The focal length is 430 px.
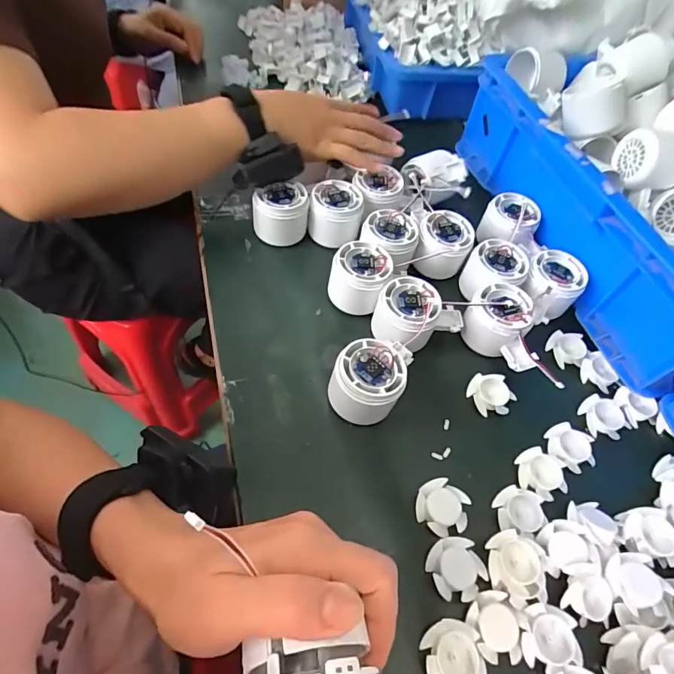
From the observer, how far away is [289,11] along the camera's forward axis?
0.738 meters

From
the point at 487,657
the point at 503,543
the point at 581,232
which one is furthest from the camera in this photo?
the point at 581,232

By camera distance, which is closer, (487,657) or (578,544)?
(487,657)

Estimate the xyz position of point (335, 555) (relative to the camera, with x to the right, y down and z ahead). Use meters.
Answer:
(0.000, 0.096, 0.190)

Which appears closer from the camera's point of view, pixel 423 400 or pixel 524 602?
pixel 524 602

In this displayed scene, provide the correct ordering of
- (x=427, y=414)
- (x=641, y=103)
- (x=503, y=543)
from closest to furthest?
(x=503, y=543) < (x=427, y=414) < (x=641, y=103)

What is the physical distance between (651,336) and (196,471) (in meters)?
0.406

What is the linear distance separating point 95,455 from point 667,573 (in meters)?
0.418

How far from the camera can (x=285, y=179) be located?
0.455 m

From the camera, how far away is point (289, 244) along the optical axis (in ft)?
1.576

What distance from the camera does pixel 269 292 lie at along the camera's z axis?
0.439 meters

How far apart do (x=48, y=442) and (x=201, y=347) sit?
0.632 m

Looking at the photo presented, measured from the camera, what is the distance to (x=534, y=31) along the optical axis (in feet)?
1.840

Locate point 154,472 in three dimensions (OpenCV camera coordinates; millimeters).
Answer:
(-113, 84, 267)

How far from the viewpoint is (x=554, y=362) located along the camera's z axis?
437 millimetres

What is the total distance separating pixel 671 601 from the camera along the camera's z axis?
306 millimetres

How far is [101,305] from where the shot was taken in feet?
2.186

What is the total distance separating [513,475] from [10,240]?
688 mm

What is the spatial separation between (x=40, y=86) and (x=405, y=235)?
34.2cm

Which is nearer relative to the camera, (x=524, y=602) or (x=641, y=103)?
(x=524, y=602)

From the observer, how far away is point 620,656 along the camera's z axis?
28.4cm

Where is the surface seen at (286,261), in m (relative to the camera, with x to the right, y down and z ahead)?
(-0.054, -0.082, 0.470)

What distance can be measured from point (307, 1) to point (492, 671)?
1051mm
